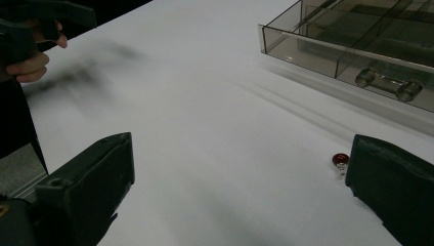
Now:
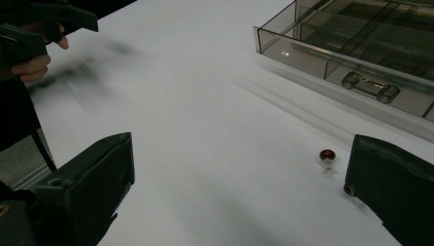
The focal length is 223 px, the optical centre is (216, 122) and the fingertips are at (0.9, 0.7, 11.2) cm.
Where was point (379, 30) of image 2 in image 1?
[392, 27]
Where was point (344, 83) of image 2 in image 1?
[358, 80]
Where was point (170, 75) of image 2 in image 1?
[172, 77]
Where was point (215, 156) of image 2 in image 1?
[215, 160]
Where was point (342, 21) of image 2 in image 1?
[351, 20]
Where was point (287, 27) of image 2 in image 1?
[293, 26]
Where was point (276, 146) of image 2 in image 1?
[284, 150]
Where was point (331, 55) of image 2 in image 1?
[343, 51]
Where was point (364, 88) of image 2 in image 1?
[381, 85]
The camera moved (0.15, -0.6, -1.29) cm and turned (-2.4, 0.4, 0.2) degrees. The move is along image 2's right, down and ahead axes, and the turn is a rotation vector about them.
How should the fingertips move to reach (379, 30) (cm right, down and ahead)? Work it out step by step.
Match in image 1: (392, 27)
Lens distortion: small
Without the rotation = (392, 27) rotated by (2.4, -0.4, -0.2) degrees = (392, 16)
Parallax in y = 16 − 30 = -14 px
Pixels from centre = 16 − 122 = -106 px
Depth = (focal length × move down − pixels from centre × move ahead) ÷ parallax = (223 × (-0.6) − (-106) × (-1.29)) ÷ (-14) = (-133.8 − 136.74) ÷ (-14) = -270.54 ÷ (-14) = 19.3 cm
Right of the camera ≈ 14.2 cm
Down from the camera ≈ -8.1 cm
Offset = (right, down, depth) − fingertips = (14.2, -8.1, 19.3) − (0.9, 0.7, 11.2) = (13.3, -8.8, 8.1) cm
Is that point where the fingertips would close? no
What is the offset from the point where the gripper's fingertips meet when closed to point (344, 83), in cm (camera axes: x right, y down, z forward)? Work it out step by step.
Match in image 1: (358, 80)
Lens distortion: small
Without the rotation = (358, 80) rotated by (2.4, -0.4, -0.2) degrees = (357, 70)
Parallax in x = 357 − 344 = 13 px
Pixels from centre = 357 − 216 = 141 px
Depth = (focal length × move right − pixels from centre × move ahead) ÷ parallax = (223 × 0.15 − 141 × (-1.29)) ÷ 13 = (33.45 − (-181.89)) ÷ 13 = 215.34 ÷ 13 = 16.6 cm
Right of the camera = (x − centre x) × depth ÷ focal length = (344 − 216) × 16.6 ÷ 223 = 9.5 cm
Down from the camera = (y − centre y) × depth ÷ focal length = (83 − 122) × 16.6 ÷ 223 = -2.9 cm
Offset = (right, down, depth) − fingertips = (9.5, -2.9, 16.6) − (0.9, 0.7, 11.2) = (8.6, -3.6, 5.4) cm
Is that point where the fingertips would close? no
